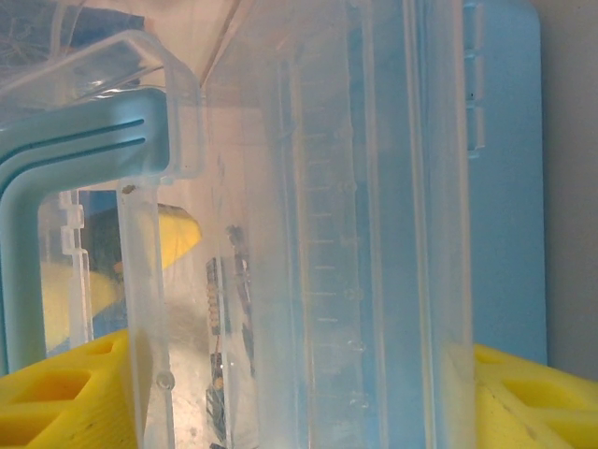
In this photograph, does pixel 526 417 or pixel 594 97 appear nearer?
pixel 526 417

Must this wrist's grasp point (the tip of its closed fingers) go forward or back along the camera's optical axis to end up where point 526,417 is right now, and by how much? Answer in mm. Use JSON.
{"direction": "back", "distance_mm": 37}

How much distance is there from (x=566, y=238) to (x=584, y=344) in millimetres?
44

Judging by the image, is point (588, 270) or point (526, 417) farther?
point (588, 270)

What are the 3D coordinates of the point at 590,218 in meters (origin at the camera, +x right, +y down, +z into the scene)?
(0.119, -0.002, 0.147)

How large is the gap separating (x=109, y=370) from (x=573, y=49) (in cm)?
19.9

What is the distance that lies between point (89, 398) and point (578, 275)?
0.177 metres

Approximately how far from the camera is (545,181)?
162 mm

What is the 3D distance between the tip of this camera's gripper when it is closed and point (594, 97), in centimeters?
15.3

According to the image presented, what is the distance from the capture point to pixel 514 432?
2.27 inches

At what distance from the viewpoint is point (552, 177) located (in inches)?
6.28

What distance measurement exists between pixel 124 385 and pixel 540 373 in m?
0.081

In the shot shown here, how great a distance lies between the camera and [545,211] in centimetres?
16.3

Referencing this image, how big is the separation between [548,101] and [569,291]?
8.3 centimetres

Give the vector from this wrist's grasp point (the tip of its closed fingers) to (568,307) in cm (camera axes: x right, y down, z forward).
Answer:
(11.4, 0.2, 6.1)

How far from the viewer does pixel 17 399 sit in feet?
0.202

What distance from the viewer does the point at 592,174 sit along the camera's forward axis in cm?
14.6

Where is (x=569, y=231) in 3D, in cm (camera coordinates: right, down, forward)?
(11.5, 0.3, 15.4)

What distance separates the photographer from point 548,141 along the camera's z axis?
0.529 ft

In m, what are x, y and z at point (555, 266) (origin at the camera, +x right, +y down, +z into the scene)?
(0.113, 0.018, 0.159)

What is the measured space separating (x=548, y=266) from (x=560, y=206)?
1.06 inches

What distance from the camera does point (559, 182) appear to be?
6.18 inches

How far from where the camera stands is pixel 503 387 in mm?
66
